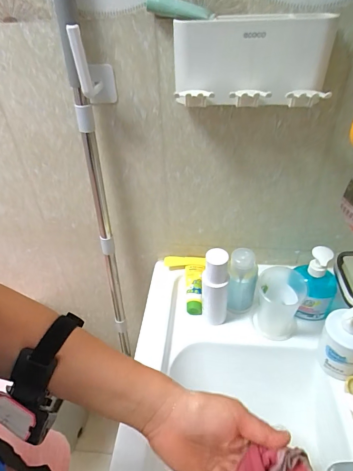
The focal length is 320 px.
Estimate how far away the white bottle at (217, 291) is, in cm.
63.1
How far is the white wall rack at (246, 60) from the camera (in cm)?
48.7
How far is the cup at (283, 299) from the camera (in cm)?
64.0
